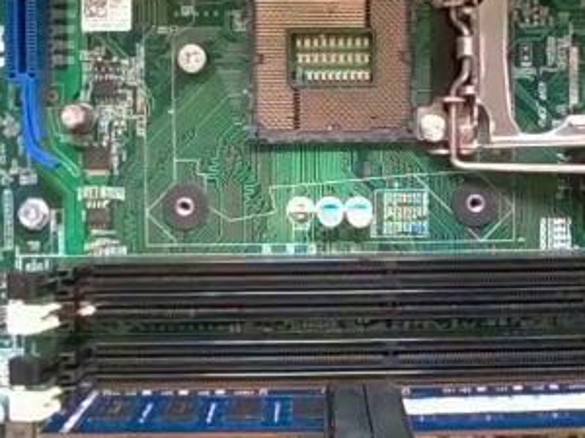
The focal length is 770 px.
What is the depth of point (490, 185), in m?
0.200
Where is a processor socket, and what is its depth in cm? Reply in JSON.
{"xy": [338, 57], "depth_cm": 19.9}
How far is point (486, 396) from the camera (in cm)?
18.5
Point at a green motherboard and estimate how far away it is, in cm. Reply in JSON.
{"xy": [174, 143], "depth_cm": 20.0}
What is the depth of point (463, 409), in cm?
17.7
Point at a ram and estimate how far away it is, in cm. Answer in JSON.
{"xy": [201, 409], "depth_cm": 18.2}
